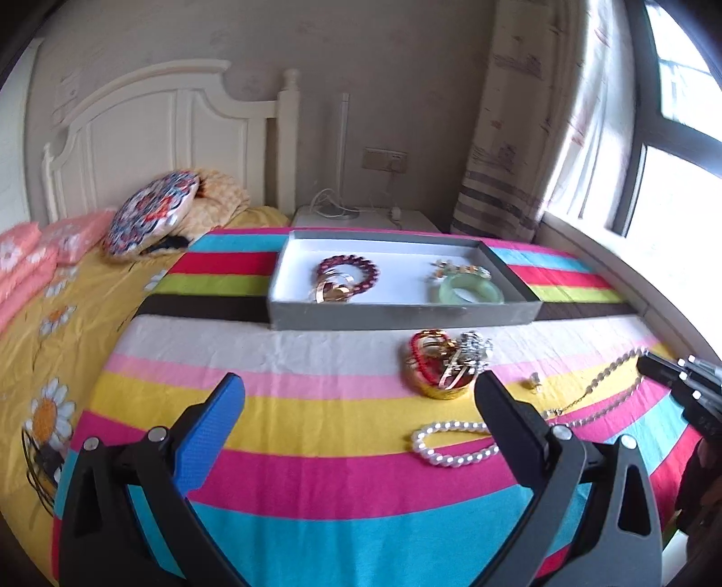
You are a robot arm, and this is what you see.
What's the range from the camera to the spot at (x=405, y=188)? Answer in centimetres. 108.8 cm
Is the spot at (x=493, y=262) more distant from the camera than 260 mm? yes
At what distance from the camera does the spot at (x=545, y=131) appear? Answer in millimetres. 573 mm
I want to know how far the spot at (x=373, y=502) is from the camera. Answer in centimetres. 13.2 cm
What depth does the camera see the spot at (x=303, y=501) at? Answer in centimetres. 12.9 cm
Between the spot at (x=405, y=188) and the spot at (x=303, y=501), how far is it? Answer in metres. 1.140 m
